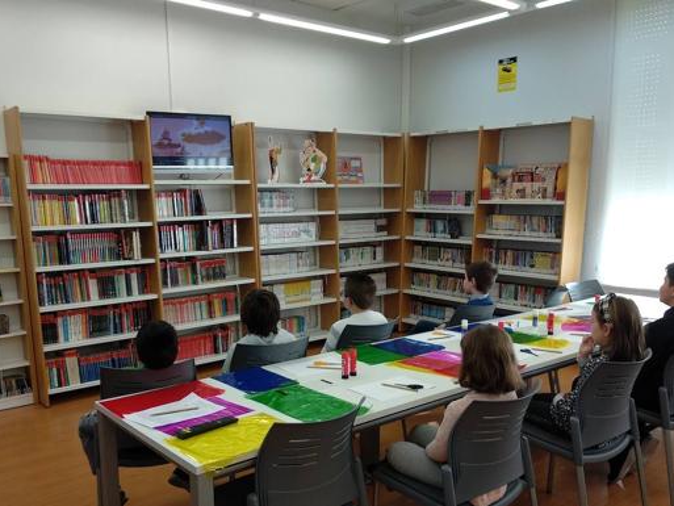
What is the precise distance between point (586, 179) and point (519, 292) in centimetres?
130

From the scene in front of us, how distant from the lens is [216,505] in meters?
2.11

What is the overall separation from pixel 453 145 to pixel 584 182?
1.68 m

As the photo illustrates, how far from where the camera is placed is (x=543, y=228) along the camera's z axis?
17.8 ft

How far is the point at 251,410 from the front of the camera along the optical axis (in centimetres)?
221

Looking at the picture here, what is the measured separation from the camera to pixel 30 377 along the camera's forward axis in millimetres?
4635

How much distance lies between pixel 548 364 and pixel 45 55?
4533mm

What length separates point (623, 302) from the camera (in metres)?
2.58

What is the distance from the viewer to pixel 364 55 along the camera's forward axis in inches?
266

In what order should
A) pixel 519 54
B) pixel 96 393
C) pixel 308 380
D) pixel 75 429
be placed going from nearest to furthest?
pixel 308 380 → pixel 75 429 → pixel 96 393 → pixel 519 54

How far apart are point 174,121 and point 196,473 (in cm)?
391

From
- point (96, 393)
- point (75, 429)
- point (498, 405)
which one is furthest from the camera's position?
point (96, 393)

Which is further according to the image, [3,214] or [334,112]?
[334,112]

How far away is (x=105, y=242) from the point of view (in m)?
4.78

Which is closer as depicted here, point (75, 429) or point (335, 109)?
point (75, 429)

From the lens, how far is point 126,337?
489cm

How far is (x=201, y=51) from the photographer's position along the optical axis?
5472mm

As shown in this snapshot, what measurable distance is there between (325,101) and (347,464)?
510 centimetres

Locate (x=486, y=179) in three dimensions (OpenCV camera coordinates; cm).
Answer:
(158, -77, 582)

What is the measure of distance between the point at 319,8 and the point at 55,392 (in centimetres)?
472

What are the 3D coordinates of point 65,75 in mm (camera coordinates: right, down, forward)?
(-2314, -1510, 4746)

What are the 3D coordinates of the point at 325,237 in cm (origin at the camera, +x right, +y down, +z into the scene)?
(-13, -18, 622)

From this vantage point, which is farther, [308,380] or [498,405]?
[308,380]
